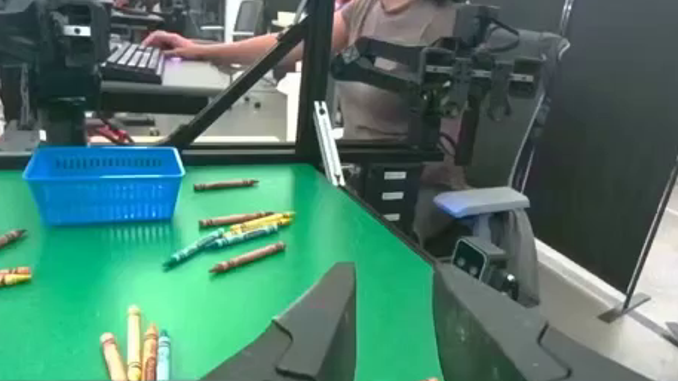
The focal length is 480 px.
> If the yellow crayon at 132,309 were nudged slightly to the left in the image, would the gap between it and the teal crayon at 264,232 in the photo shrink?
no
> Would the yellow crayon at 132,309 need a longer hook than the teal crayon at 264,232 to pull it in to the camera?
no
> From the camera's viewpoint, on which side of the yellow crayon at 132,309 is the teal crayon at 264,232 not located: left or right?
left
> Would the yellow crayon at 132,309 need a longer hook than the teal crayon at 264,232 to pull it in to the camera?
no
